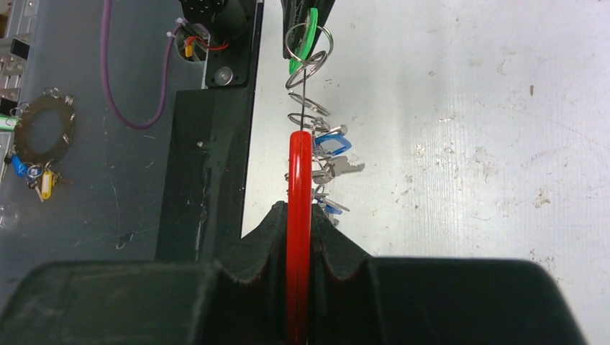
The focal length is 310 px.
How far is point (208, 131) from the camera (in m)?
0.46
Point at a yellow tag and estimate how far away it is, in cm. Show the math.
Position in the image: (47, 175)
Edges: (45, 199), (48, 170)
Size in pixels = √((48 - 45)² + (199 - 170)²) = 29 px
True size ≈ 5.0 cm
Distance = focal length · true size / size in pixels = 310 · 5.0 / 29 = 53.4 cm
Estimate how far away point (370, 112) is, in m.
0.40
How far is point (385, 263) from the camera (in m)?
0.03
